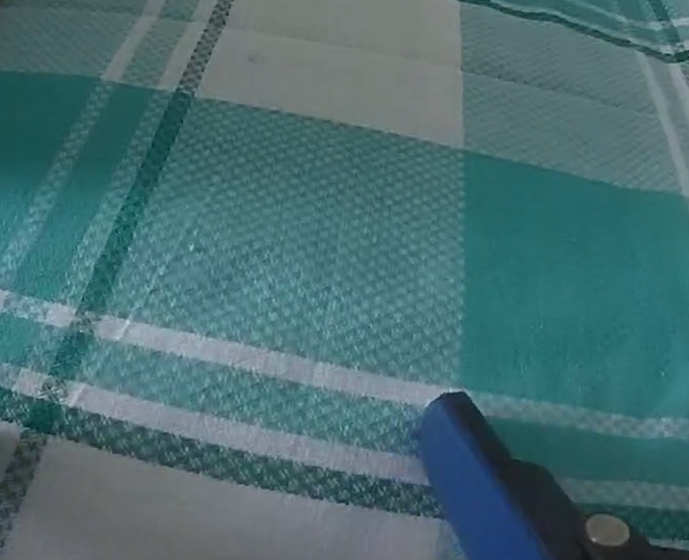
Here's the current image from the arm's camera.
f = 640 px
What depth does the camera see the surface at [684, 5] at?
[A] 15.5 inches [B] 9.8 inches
[B] 9.8 inches

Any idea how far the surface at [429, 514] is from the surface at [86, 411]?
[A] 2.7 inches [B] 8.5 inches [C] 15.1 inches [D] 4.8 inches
[A] 2.7 inches

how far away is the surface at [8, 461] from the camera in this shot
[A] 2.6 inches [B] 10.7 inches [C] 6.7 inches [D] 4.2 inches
[D] 4.2 inches

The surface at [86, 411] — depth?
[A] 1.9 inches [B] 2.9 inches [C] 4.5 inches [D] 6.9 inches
[C] 4.5 inches

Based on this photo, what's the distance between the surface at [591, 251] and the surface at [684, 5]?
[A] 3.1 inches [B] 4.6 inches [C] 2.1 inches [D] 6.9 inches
[D] 6.9 inches

